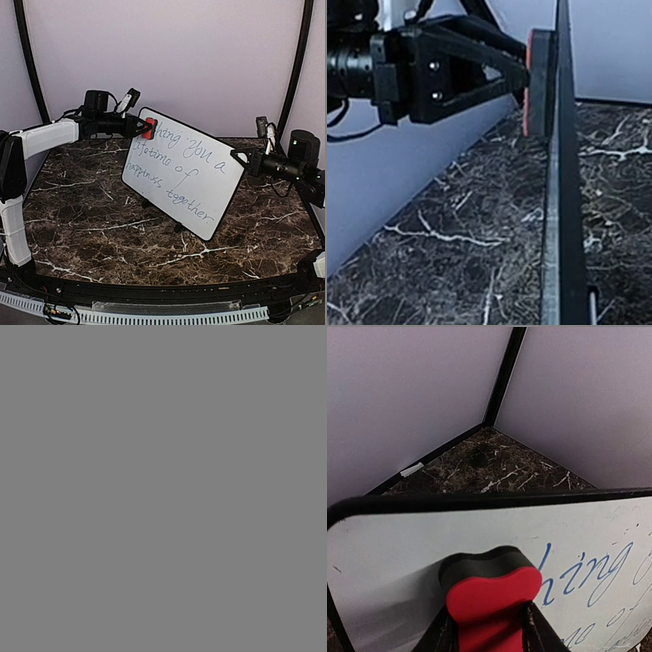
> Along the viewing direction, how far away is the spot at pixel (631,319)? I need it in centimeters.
44.1
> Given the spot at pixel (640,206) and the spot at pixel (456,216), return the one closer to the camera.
spot at pixel (640,206)
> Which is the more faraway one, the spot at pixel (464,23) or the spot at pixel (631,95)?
spot at pixel (631,95)
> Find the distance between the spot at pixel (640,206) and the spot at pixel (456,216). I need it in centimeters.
28.8
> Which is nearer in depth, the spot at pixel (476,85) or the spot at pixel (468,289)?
spot at pixel (476,85)
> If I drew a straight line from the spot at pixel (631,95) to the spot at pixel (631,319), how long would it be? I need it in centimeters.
43.3
